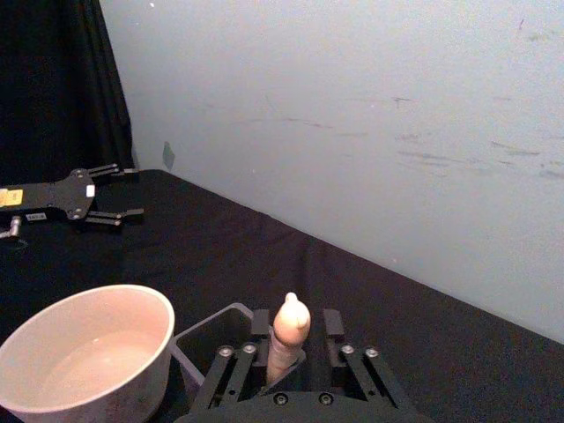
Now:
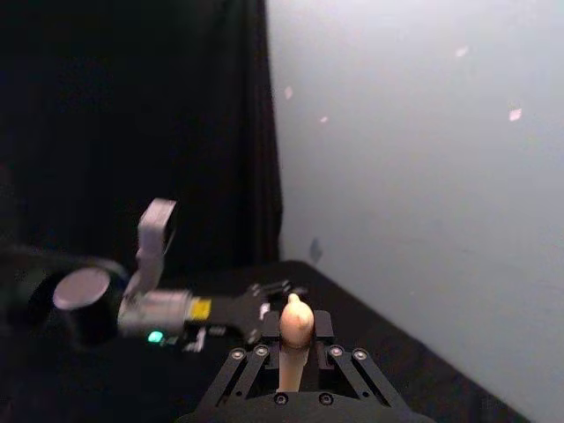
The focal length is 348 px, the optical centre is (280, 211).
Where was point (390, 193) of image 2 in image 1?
[224, 76]
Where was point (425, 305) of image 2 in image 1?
[264, 179]
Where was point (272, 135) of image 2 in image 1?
[102, 30]
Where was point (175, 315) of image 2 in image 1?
out of view
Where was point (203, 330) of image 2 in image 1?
[17, 217]
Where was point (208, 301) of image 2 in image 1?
[20, 189]
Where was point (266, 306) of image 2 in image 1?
[91, 187]
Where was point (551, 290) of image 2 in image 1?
[347, 136]
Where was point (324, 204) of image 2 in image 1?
[168, 103]
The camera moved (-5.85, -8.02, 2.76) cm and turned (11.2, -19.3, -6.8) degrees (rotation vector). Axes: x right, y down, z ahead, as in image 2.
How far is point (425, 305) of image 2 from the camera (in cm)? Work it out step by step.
Same point in image 1: (264, 179)
Lens distortion: small
With the camera's turn undone = (264, 179) rotated by (-11.2, 19.3, 6.8) degrees = (384, 253)
Shift in y = 253 − 305 = -52 px
Pixels from centre = 253 − 211 = 42 px
Depth = (focal length × move down − pixels from centre × move ahead) ÷ shift = (348 × (-8.02) − 42 × 2.76) ÷ (-52) = (-2790.96 − 115.92) ÷ (-52) = -2906.88 ÷ (-52) = 55.9 cm
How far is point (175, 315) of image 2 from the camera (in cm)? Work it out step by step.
Same point in image 1: out of view, so can't triangulate
Estimated depth ≈ 40.3 cm
